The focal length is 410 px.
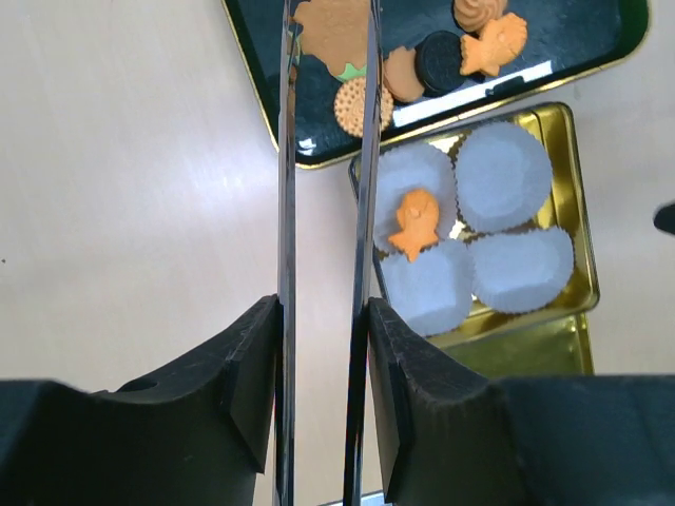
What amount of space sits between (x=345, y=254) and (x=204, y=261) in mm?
128

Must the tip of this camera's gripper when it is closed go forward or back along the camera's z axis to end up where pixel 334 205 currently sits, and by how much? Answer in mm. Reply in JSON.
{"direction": "forward", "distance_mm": 216}

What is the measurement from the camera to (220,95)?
0.344 m

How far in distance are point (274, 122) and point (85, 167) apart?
0.558 feet

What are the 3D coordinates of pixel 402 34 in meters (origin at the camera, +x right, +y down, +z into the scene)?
(0.051, -0.184, 0.335)

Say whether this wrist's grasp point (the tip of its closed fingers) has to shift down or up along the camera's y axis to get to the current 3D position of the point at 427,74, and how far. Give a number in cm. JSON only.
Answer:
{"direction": "up", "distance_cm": 16.1}

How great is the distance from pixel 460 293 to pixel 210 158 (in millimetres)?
247

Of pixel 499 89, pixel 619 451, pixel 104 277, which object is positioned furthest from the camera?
pixel 104 277

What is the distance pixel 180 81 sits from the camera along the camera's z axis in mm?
342

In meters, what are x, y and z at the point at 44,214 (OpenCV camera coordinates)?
(-0.261, -0.039, 0.360)

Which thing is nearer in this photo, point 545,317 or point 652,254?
point 545,317

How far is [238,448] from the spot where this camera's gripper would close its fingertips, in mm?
70

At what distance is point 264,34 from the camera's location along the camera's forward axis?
1.095 feet

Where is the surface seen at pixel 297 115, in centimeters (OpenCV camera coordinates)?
(-3.6, -12.1, 34.6)

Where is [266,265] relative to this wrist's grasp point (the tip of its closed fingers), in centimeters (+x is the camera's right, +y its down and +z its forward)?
(-6.1, -1.1, 22.5)

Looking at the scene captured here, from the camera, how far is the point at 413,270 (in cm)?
35.6

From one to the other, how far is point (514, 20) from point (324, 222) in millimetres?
220

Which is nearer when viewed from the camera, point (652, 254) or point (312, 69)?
point (312, 69)

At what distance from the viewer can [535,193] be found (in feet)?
1.151

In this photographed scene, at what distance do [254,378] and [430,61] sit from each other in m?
0.300

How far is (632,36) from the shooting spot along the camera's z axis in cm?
33.0

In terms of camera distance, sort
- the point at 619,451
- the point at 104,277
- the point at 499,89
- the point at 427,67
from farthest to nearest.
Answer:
the point at 104,277
the point at 499,89
the point at 427,67
the point at 619,451

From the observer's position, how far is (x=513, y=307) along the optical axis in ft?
1.195

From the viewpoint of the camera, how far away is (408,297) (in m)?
0.367

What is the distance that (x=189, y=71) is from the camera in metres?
0.340

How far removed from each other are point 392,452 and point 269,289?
1.025 ft
